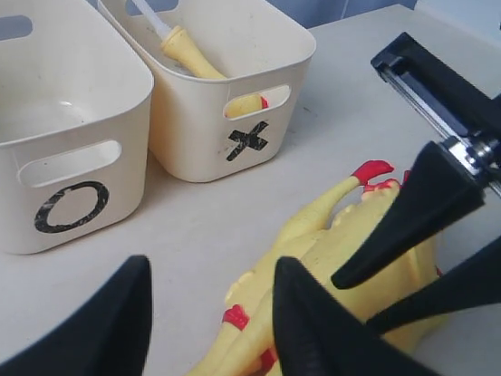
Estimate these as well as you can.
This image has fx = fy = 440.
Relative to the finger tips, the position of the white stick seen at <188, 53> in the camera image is higher.
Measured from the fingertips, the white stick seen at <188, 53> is 44.1 cm away.
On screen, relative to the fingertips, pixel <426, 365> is lower.
